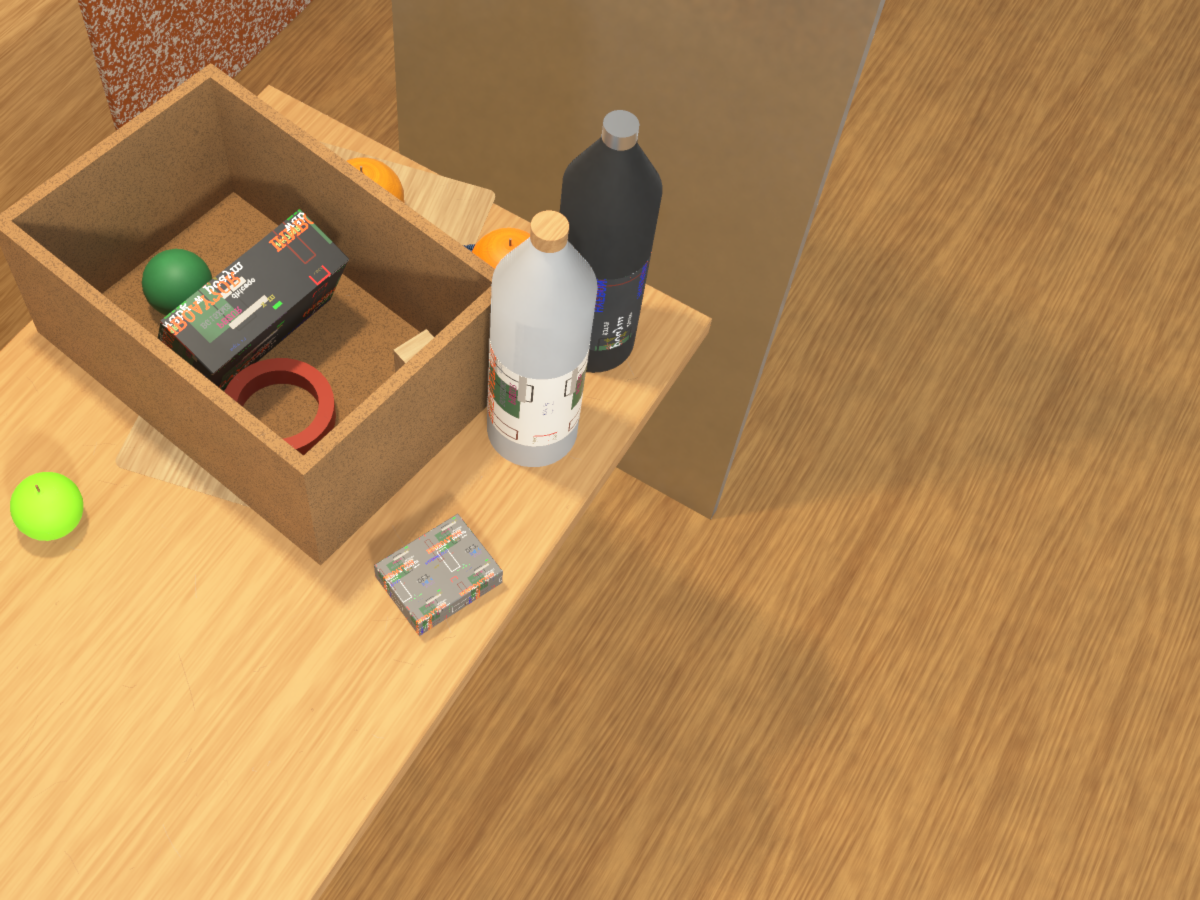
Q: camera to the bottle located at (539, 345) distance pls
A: I'd say 1.22 m.
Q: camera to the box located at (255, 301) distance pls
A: I'd say 1.34 m.
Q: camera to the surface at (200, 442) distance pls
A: I'd say 1.31 m.
